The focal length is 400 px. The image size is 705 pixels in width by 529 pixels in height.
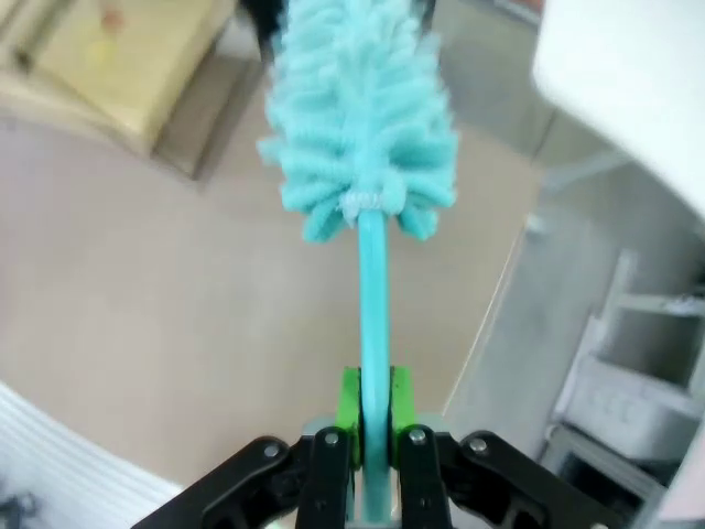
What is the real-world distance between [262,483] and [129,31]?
0.416 m

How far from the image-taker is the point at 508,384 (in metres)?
1.260

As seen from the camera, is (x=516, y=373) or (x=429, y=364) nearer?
(x=429, y=364)

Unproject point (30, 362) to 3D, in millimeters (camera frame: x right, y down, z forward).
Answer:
(-490, 134, 483)

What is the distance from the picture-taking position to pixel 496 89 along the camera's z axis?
1.194 metres

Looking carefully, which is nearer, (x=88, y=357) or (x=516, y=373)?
(x=88, y=357)

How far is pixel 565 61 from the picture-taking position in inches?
17.65

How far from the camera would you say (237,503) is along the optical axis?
8.4 centimetres

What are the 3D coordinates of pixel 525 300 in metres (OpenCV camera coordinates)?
(0.607, 0.080, 1.246)

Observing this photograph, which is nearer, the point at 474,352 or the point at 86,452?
the point at 474,352

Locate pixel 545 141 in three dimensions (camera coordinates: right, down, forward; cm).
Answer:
(68.9, -45.9, 120.1)

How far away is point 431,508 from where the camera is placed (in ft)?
0.246

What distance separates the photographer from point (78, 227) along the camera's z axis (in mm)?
474

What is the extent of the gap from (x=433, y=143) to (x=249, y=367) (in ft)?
1.318

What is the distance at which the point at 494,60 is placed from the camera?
3.899 feet

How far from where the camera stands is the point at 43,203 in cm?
47.7

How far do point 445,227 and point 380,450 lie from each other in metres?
0.371

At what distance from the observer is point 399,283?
45.9cm

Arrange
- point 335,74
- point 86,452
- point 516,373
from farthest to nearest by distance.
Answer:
point 516,373, point 86,452, point 335,74

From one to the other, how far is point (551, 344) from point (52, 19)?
1519 millimetres

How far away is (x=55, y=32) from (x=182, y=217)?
0.960ft

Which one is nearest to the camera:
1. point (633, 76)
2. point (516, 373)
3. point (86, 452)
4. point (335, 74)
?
point (335, 74)

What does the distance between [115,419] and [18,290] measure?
258 millimetres
